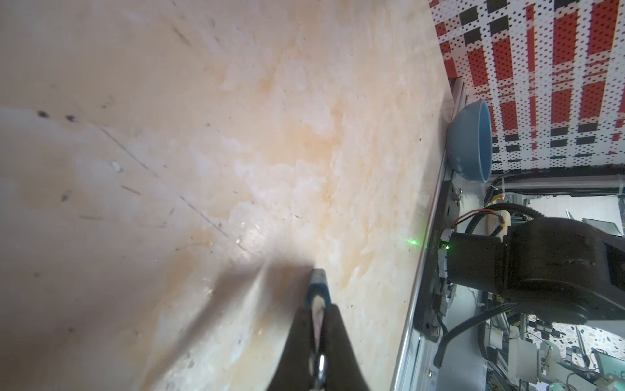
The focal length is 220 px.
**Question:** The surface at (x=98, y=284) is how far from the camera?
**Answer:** 2.9 inches

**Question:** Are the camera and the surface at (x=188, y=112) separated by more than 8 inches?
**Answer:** no

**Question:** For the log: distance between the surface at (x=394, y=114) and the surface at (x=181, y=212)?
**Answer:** 8.0 inches

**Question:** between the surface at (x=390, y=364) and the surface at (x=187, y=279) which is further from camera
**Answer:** the surface at (x=390, y=364)

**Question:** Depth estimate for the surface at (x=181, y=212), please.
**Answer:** 3.5 inches

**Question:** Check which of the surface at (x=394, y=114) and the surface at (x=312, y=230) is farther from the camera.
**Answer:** the surface at (x=394, y=114)

